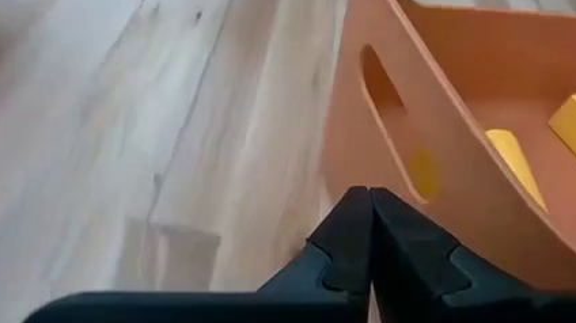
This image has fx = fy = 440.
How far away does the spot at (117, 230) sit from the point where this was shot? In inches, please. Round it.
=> 8
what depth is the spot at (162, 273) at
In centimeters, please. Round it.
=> 19
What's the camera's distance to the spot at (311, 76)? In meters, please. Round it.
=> 0.28
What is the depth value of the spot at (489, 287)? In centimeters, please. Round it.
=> 6
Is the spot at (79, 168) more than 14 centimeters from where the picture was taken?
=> yes
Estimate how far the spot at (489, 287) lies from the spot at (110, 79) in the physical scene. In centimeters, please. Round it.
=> 23
